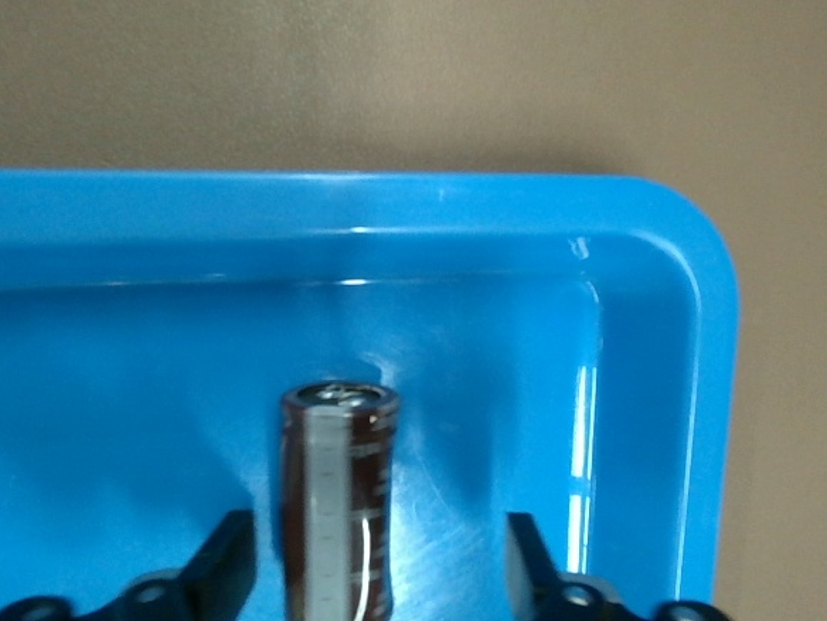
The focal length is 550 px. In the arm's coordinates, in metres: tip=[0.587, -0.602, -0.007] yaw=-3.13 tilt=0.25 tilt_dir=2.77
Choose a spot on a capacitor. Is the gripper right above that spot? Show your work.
Capacitor: pixel (337, 513)
Where the gripper would land: (379, 554)
Offset right in the picture ≈ -0.014 m
Offset up in the picture ≈ 0.029 m
Picture right, in the arm's axes = (cos(yaw), sin(yaw)) = (cos(-3.13), sin(-3.13)) = (-1.000, -0.012)
Picture up, in the arm's axes = (-sin(yaw), cos(yaw)) = (0.012, -1.000)
Move = offset right × picture right + offset up × picture up = -0.014 × (-1.000, -0.012) + 0.029 × (0.012, -1.000) = (0.014, -0.029) m
New position = tip + move = (0.587, -0.602) + (0.014, -0.029) = (0.601, -0.631) m
Length of the move = √(0.014² + (-0.029)²) = 0.032 m
Lined up (within 0.02 m)? 0.032 ≥ 0.02, so no
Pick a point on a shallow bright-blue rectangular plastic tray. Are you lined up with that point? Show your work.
Shallow bright-blue rectangular plastic tray: pixel (666, 255)
Where the gripper would land: (379, 554)
Offset right in the picture ≈ 0.071 m
Offset up in the picture ≈ 0.087 m
Picture right, in the arm's axes = (cos(yaw), sin(yaw)) = (cos(-3.13), sin(-3.13)) = (-1.000, -0.012)
Picture up, in the arm's axes = (-sin(yaw), cos(yaw)) = (0.012, -1.000)
Move = offset right × picture right + offset up × picture up = 0.071 × (-1.000, -0.012) + 0.087 × (0.012, -1.000) = (-0.070, -0.088) m
New position = tip + move = (0.587, -0.602) + (-0.070, -0.088) = (0.517, -0.690) m
Length of the move = √((-0.070)² + (-0.088)²) = 0.112 m
Lined up (within 0.02 m)? 0.112 ≥ 0.02, so no
